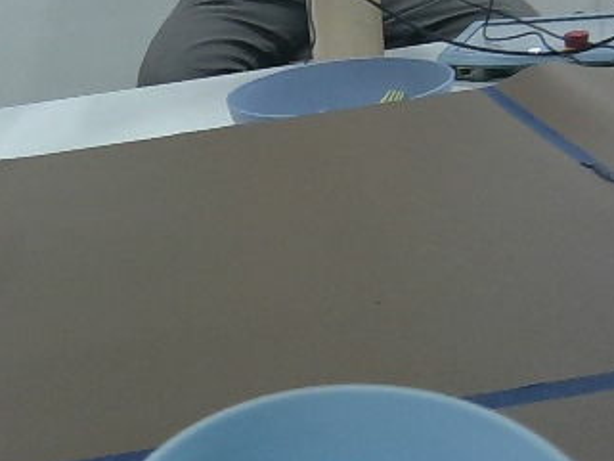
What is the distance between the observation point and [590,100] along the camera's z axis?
0.613 m

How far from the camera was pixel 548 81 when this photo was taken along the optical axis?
26.19 inches

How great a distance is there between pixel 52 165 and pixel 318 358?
356 millimetres

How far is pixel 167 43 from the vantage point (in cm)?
138.8

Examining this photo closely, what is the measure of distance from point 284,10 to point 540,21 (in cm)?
43.2

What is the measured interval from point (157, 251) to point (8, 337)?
3.76 inches

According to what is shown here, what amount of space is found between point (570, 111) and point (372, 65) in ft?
0.948

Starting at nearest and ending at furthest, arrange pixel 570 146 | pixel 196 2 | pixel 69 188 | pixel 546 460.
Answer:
pixel 546 460 → pixel 570 146 → pixel 69 188 → pixel 196 2

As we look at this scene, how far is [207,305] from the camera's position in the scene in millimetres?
395

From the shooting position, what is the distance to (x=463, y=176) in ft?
1.658

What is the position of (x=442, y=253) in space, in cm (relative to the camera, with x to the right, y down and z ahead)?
(6.3, 1.1, 41.7)

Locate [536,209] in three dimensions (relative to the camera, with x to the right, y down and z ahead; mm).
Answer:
(116, -11, 452)

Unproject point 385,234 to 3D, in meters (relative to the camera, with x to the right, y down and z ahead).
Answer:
(0.039, 0.002, 0.444)

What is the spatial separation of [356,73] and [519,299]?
51.5cm

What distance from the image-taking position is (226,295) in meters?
0.401

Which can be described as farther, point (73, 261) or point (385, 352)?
point (73, 261)

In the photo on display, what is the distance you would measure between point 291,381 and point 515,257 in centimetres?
13.2

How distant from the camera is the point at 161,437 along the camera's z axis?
306mm

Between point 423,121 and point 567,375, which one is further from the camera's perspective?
point 423,121

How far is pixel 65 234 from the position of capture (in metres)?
0.498

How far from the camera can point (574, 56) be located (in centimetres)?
103.2

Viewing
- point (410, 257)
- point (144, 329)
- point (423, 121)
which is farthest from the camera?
point (423, 121)

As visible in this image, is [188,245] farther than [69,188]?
No
